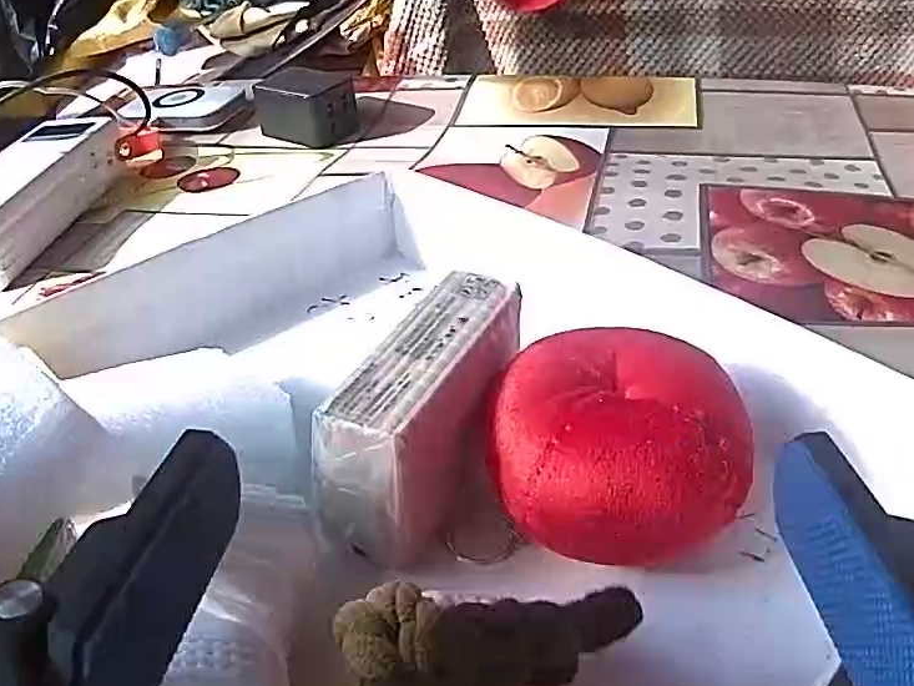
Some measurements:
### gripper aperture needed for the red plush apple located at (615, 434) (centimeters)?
Edge to edge, the red plush apple located at (615, 434) spans 6.2 centimeters.

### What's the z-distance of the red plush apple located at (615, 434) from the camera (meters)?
Seen from the camera, the red plush apple located at (615, 434) lies at a depth of 0.167 meters.

